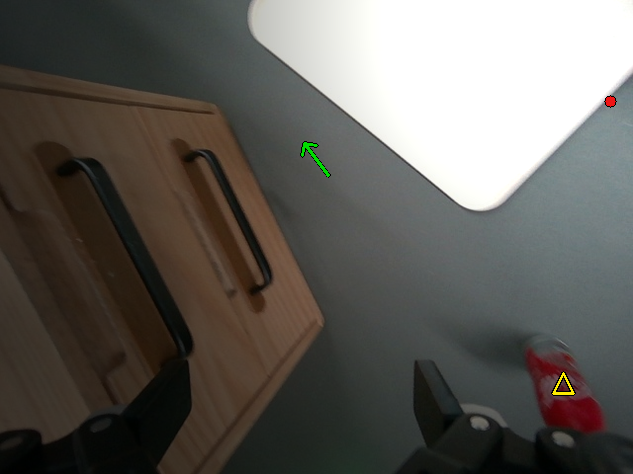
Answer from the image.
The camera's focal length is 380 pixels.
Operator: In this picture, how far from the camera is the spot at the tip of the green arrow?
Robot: 50.1 centimetres.
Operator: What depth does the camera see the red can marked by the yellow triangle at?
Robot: 38.3 centimetres.
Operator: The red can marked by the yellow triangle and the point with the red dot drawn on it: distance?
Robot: 29.4 centimetres.
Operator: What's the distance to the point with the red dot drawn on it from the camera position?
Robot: 38.9 centimetres.
